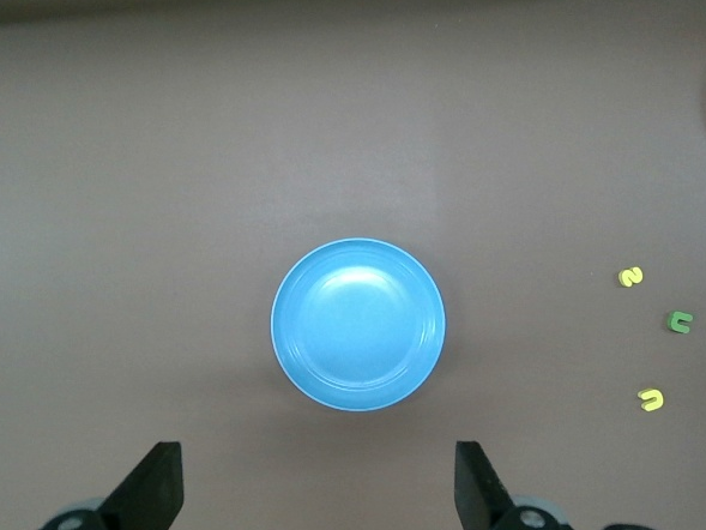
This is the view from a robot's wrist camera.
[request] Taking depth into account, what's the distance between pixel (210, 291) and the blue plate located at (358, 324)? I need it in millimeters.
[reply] roughly 180 mm
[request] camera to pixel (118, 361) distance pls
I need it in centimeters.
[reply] I'd estimate 54.4 cm.
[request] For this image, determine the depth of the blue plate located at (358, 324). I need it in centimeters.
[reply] The camera is 54.1 cm from the blue plate located at (358, 324).
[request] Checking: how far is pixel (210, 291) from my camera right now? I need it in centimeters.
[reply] It's about 54.7 cm away.
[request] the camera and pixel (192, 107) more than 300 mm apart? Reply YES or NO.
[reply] YES
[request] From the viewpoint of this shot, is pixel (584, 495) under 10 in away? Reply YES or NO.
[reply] NO
